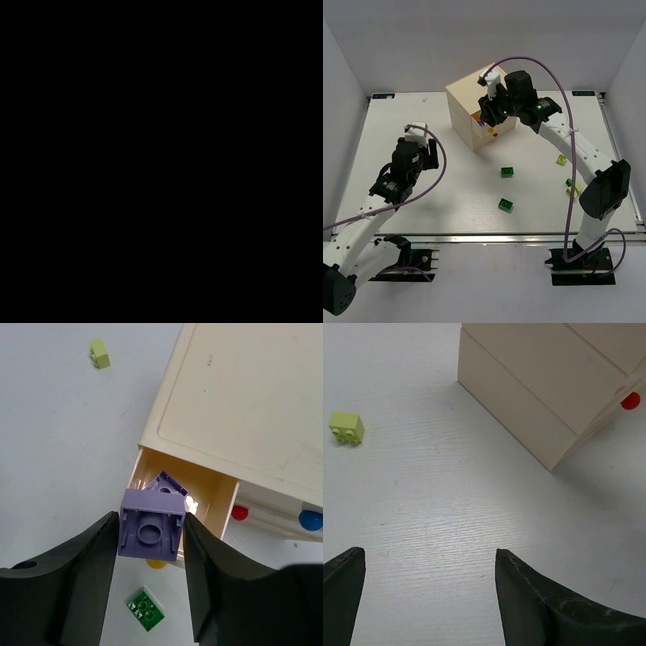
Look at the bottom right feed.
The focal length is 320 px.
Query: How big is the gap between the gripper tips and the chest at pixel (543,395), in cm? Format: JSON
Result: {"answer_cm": 22.1}
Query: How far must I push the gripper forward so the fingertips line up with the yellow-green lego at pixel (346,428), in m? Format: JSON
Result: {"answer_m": 0.222}
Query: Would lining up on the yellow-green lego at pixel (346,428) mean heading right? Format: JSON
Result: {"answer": false}
